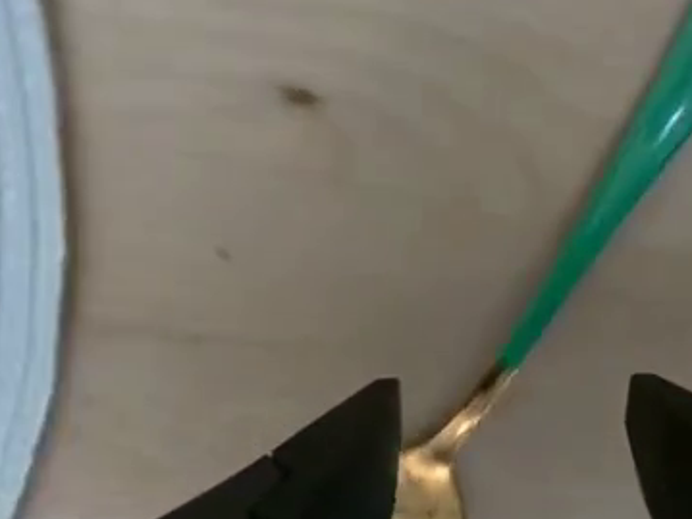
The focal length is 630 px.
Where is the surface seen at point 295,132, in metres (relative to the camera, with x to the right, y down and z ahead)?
(-0.008, -0.021, 0.110)

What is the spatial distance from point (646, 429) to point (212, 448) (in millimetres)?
83

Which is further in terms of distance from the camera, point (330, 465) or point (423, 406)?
point (423, 406)

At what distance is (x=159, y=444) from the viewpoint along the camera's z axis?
129 millimetres

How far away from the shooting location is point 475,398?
0.387 ft

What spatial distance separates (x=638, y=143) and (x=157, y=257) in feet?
0.286

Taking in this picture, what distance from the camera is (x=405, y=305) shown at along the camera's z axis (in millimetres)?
115

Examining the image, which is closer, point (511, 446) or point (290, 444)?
point (290, 444)

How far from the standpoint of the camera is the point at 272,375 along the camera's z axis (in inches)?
4.80

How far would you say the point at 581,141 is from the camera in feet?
0.338

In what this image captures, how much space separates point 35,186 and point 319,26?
0.055 m

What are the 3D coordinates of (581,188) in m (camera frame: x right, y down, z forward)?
(0.041, -0.013, 0.105)

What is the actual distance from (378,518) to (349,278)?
4.4cm

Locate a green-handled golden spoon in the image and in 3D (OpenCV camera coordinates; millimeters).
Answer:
(652,136), at (52, -21, 100)

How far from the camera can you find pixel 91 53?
0.111 meters

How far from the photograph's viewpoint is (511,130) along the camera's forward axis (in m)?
0.104

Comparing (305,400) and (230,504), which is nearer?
(230,504)

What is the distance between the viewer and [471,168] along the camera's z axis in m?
0.107
